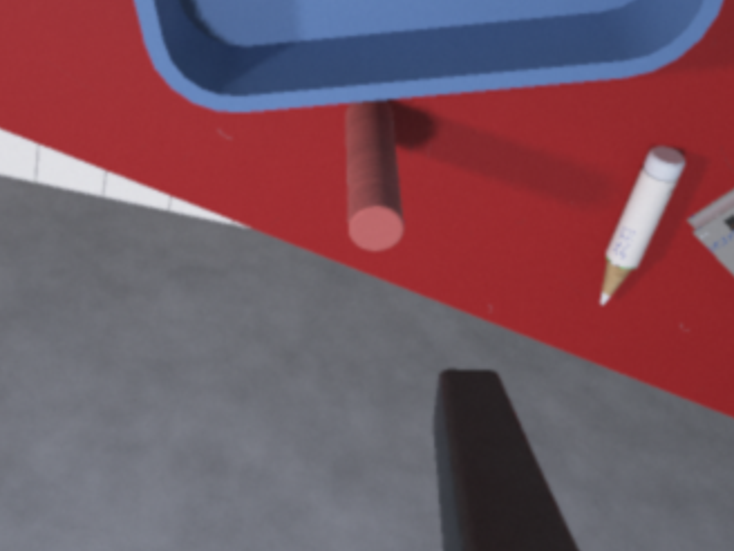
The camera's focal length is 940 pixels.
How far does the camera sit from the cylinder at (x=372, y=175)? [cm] 35.2 centimeters
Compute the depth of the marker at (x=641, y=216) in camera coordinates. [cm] 42.7 centimeters
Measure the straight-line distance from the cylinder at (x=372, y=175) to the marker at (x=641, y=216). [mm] 142 millimeters
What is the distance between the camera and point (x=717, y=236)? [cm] 44.2 centimeters
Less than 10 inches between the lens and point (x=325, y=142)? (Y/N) N
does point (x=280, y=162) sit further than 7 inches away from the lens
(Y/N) Y
